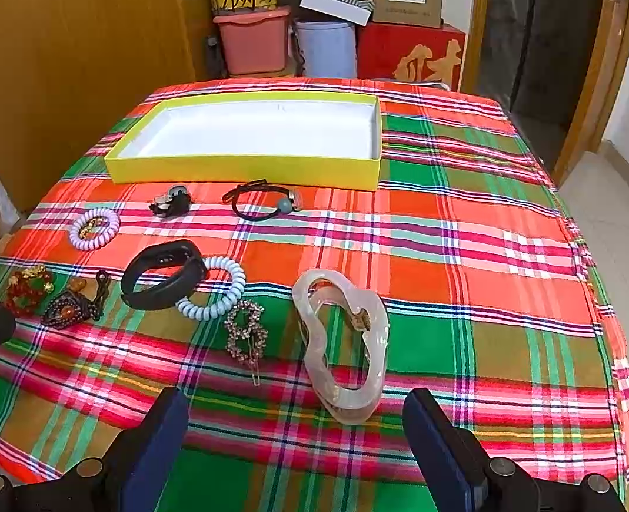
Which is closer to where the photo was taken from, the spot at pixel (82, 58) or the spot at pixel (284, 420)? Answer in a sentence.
In this photo, of the spot at pixel (82, 58) and the spot at pixel (284, 420), the one closer to the camera is the spot at pixel (284, 420).
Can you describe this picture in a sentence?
Two dark gripper fingers reach towards a table with hair ties, a black band, a beaded clip, a pale claw clip and other small accessories on it, with an empty yellow-edged box behind them.
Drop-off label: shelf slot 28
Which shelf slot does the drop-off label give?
The label gives shelf slot 28.
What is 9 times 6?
54
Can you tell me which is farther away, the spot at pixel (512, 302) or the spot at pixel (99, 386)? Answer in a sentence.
Comparing the spot at pixel (99, 386) and the spot at pixel (512, 302), the more distant object is the spot at pixel (512, 302).
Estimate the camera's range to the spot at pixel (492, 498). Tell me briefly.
The spot at pixel (492, 498) is at a depth of 2.4in.
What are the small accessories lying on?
They are lying on a table covered with a cloth.
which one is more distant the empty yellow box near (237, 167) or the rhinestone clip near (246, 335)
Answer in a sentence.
Between the empty yellow box near (237, 167) and the rhinestone clip near (246, 335), the one lying at greater depth is the empty yellow box.
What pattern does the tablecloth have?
A multicoloured plaid
